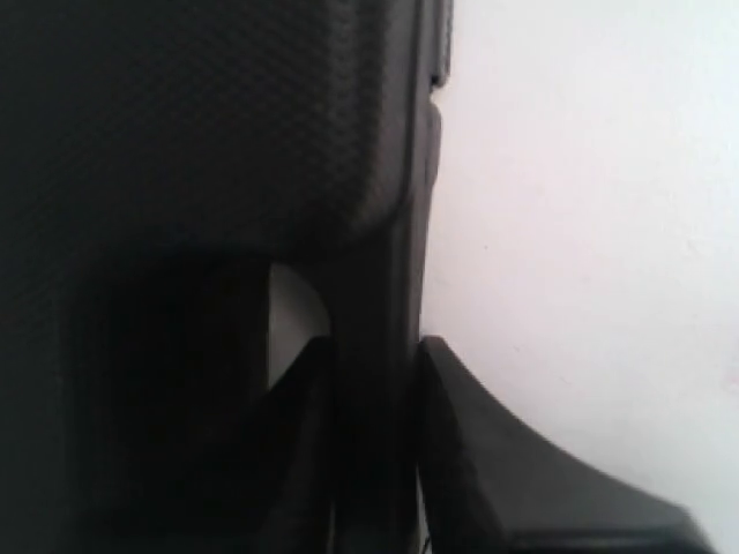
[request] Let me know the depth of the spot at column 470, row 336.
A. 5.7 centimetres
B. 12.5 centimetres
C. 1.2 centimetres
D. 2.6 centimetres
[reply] B.
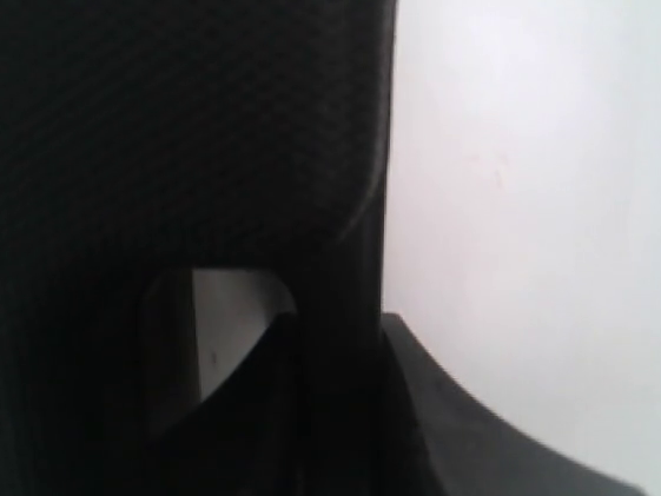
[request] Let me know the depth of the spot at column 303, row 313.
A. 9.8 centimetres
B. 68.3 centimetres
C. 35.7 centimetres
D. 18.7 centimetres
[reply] A.
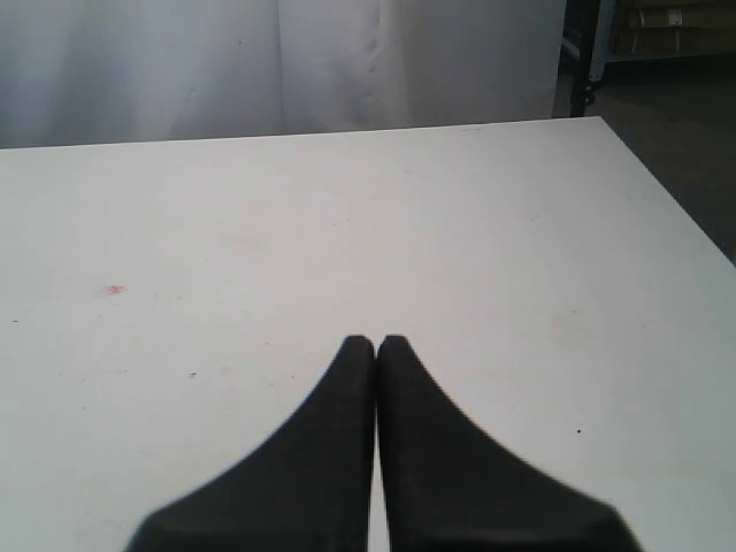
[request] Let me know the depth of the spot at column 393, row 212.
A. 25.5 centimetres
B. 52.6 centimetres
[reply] B.
